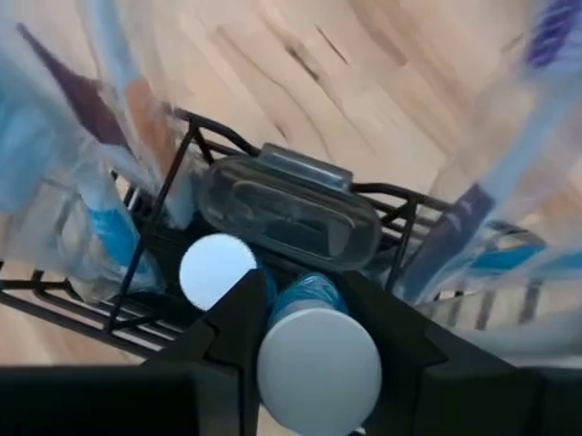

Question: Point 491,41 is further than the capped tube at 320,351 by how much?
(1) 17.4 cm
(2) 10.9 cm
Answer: (1)

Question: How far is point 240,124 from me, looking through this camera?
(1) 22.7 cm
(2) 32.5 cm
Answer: (1)

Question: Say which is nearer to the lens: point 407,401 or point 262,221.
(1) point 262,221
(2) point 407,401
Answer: (2)

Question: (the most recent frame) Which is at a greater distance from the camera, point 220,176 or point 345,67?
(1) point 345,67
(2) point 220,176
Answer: (1)

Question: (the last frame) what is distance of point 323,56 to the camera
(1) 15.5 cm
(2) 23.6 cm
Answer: (2)

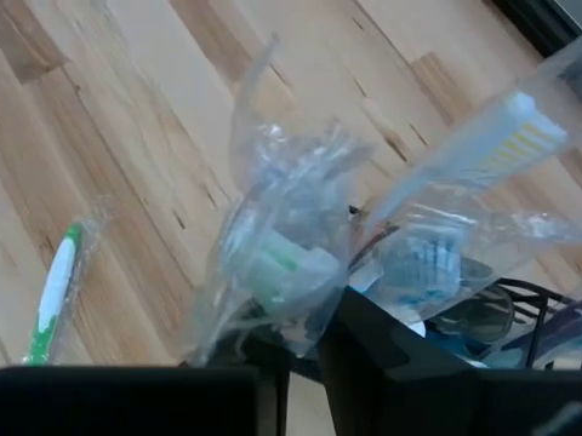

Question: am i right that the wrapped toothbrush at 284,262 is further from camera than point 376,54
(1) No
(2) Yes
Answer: (1)

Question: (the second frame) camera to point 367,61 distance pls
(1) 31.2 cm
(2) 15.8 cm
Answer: (1)

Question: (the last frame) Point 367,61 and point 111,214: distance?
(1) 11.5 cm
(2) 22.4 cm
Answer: (2)

